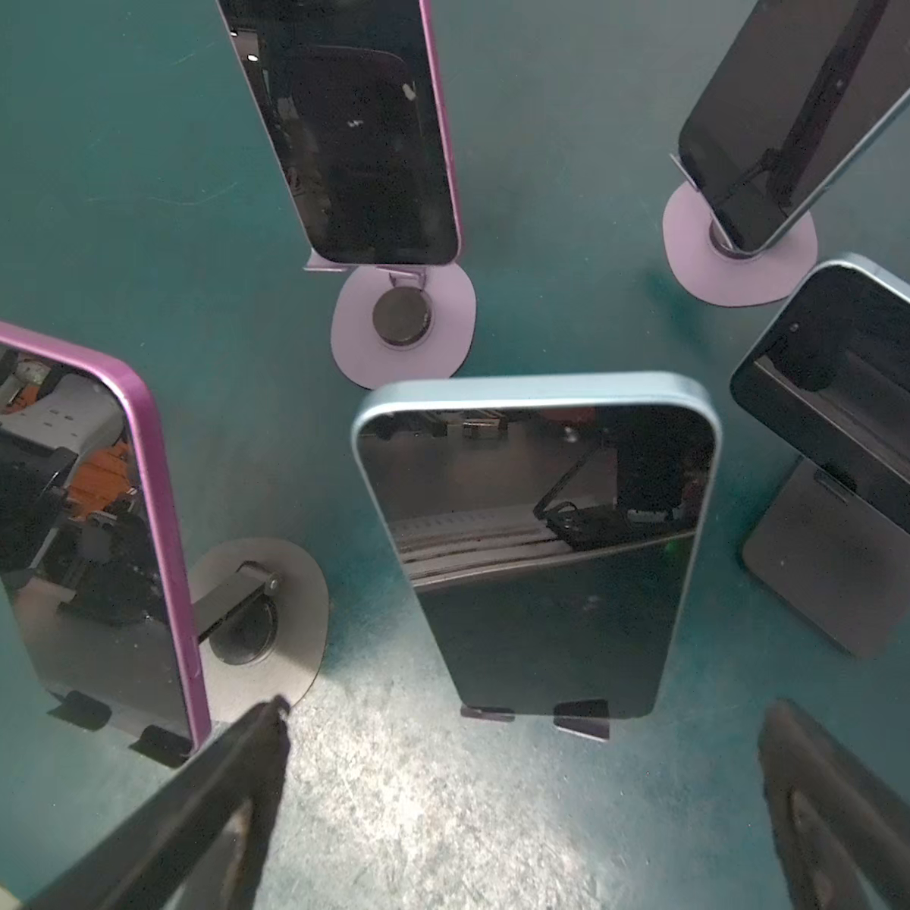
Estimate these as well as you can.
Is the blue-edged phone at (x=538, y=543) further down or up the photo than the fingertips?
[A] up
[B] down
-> A
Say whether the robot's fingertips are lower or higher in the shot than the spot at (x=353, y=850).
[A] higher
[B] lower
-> A
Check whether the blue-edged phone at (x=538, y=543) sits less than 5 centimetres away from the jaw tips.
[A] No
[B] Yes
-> B
